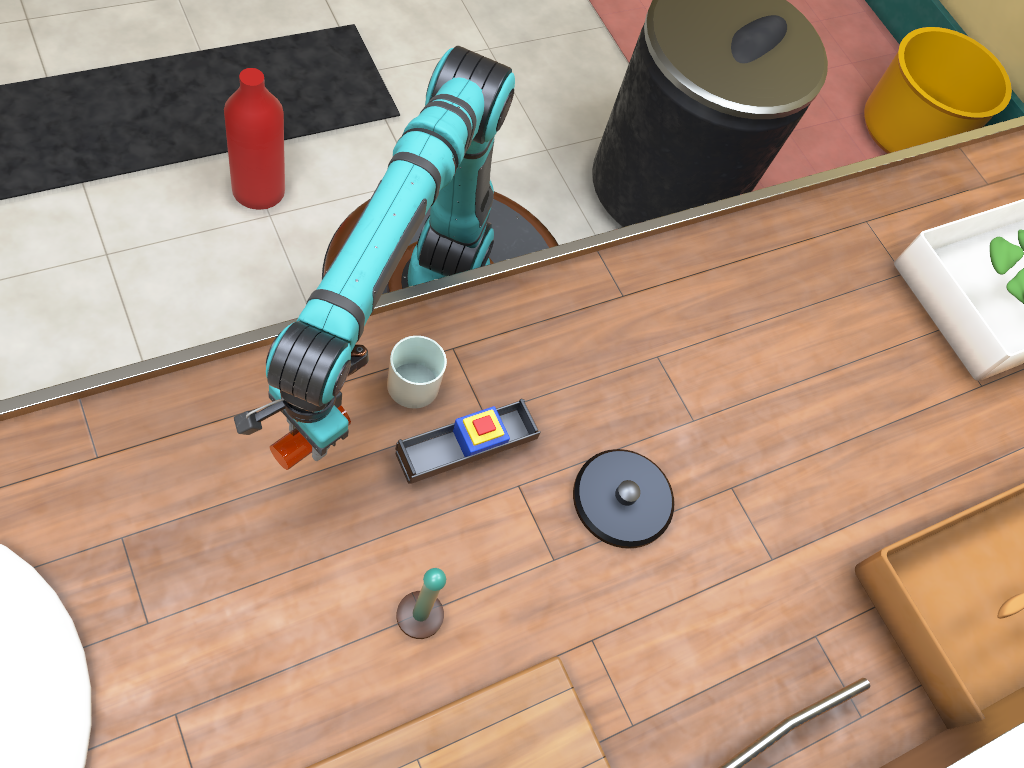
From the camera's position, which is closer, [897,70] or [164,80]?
[164,80]

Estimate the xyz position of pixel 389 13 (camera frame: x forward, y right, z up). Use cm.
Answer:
(323.0, -40.8, 123.3)

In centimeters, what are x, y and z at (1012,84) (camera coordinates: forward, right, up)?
(330.8, 170.6, 102.1)

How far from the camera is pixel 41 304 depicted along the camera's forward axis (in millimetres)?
2508

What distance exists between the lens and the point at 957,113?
3.10 meters

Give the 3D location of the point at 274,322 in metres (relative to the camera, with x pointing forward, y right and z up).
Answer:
(2.611, -0.639, 0.165)

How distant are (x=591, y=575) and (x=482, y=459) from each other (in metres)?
0.25

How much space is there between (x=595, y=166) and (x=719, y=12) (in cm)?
59.9

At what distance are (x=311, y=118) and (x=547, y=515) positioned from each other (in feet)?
6.18

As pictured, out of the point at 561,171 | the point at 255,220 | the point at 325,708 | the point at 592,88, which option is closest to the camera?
the point at 325,708

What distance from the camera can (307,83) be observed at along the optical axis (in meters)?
3.01

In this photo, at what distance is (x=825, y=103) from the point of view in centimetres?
341.8

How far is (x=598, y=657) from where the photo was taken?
55.74 inches

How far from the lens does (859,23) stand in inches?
144.13

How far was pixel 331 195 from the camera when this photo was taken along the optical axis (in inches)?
111.86

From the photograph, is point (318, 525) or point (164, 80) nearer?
point (318, 525)

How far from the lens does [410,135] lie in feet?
4.31

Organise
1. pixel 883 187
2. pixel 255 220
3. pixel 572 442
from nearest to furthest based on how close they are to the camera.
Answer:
pixel 572 442, pixel 883 187, pixel 255 220

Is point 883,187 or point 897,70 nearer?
point 883,187

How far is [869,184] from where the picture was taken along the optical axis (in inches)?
77.73

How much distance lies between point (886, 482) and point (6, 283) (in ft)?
7.13

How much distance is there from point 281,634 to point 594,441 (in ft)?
1.87

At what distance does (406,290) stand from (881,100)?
232.9cm
